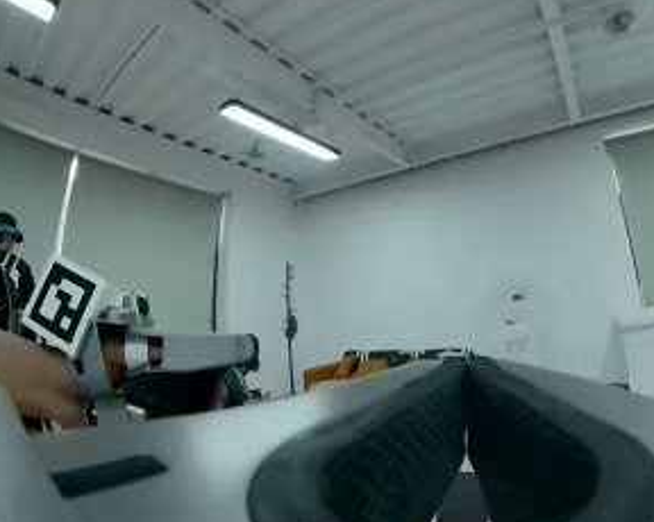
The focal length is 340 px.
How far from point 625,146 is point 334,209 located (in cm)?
358.8

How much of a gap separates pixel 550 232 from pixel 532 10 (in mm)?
2047

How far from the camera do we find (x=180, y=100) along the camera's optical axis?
309.3 centimetres

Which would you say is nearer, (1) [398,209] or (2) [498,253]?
(2) [498,253]

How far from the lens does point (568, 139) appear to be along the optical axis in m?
2.641

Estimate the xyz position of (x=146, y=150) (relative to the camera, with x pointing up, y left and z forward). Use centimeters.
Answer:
(108.0, 199.9, 371.7)

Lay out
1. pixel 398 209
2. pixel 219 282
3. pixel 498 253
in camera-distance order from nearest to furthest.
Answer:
pixel 498 253
pixel 398 209
pixel 219 282

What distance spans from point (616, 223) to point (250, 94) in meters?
3.496

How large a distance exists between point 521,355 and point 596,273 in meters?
1.023

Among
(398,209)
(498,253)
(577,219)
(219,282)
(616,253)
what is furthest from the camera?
(219,282)

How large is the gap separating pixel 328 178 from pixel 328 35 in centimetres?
254.9

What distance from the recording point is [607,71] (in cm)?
192.0

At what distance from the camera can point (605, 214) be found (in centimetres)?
239.6

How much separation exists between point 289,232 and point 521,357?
136.53 inches

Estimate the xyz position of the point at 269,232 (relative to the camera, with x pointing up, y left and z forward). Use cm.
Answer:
(36.7, 77.7, 484.9)

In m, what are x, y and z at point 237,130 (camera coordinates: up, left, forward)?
(1.315, 0.996, 3.626)

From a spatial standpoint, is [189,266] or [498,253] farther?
[189,266]

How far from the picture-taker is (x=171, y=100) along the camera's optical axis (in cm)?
309.8

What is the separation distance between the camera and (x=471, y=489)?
24.61 inches

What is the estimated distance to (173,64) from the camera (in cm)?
255.0

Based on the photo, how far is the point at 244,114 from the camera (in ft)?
8.341

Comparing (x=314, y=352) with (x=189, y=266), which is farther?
(x=314, y=352)

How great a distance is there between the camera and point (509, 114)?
2.842 meters
